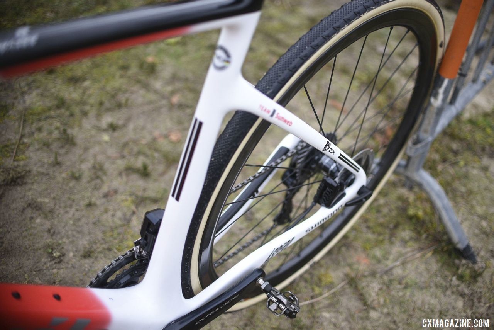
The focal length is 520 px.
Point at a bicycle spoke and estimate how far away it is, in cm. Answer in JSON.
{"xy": [372, 91], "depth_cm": 99.5}
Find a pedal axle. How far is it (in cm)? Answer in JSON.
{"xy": [279, 300], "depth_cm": 83.3}
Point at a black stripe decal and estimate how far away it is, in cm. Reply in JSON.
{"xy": [189, 159], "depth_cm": 68.5}
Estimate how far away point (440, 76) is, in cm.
99.5
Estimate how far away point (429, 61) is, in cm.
95.0
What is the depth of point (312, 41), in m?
0.731
